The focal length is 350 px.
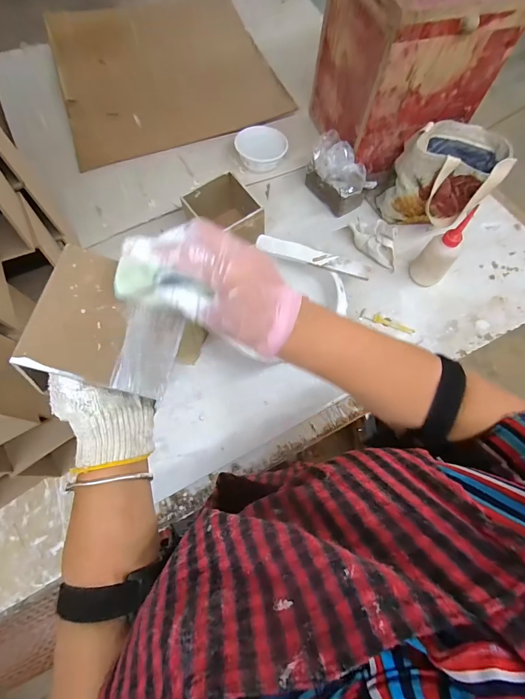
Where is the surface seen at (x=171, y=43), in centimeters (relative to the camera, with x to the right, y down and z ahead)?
(-25.9, -87.5, 99.0)

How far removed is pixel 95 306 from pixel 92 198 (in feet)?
2.005

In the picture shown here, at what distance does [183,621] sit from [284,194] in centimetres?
76.7

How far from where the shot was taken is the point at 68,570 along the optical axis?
262mm

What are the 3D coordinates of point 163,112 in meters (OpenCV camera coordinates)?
(-0.245, -0.588, 0.859)

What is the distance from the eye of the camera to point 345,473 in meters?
0.236

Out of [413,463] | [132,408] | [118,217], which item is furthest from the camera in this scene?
[118,217]

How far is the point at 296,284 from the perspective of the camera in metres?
0.632

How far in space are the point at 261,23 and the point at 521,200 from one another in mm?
1378

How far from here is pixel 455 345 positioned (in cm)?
62.4

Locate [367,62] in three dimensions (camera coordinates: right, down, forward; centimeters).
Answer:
(18.1, -49.7, 59.8)

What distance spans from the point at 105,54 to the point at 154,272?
110.0 centimetres

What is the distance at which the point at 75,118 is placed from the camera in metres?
0.861

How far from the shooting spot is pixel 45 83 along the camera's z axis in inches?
35.65

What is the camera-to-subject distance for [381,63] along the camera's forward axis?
22.16 inches

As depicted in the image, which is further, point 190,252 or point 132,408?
point 132,408

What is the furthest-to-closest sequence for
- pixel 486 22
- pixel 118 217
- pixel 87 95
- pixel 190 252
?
1. pixel 87 95
2. pixel 118 217
3. pixel 486 22
4. pixel 190 252

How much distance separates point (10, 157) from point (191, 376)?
1.373 feet

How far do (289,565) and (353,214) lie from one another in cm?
73.7

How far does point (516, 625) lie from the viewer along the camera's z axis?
127mm

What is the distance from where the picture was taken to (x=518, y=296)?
2.225 ft
